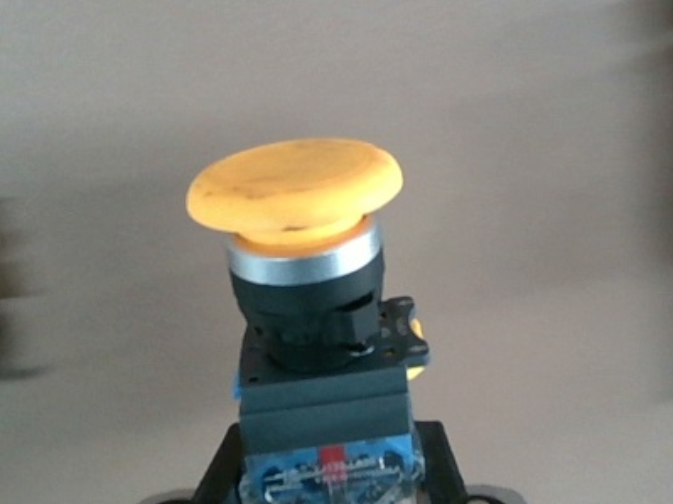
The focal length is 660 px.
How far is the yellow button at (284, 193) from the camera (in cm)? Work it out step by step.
Physical size: about 3.7 cm
Edge pixels: (188, 193), (398, 193)
Apparent size = 398 - 188 = 210 px
Distance = focal length * physical size / apparent size = 660 * 3.7 / 210 = 11.6 cm
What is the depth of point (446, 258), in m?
0.274
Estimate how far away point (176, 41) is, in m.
0.236
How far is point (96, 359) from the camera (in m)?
0.270
